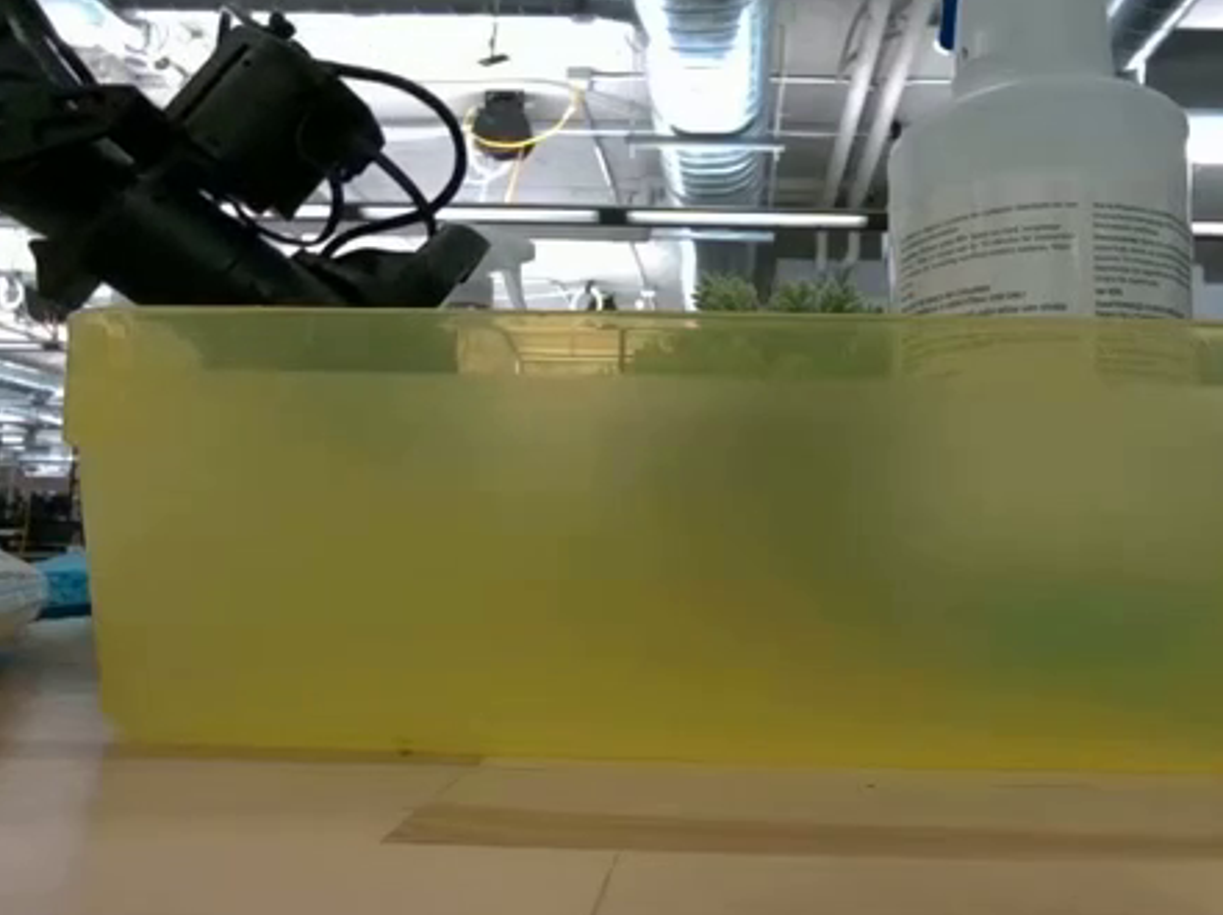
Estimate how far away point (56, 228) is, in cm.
40.9
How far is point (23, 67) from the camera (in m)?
0.38
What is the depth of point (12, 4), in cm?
40.1
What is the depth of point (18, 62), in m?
0.38
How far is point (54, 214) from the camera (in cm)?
39.6
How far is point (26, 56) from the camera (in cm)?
37.7
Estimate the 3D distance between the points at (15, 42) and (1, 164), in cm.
5.4
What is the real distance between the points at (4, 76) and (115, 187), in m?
0.06
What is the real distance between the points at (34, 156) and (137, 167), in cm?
6.2
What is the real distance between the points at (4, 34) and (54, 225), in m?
0.08
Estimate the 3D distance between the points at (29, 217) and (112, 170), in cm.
3.9
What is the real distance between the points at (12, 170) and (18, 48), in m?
0.05
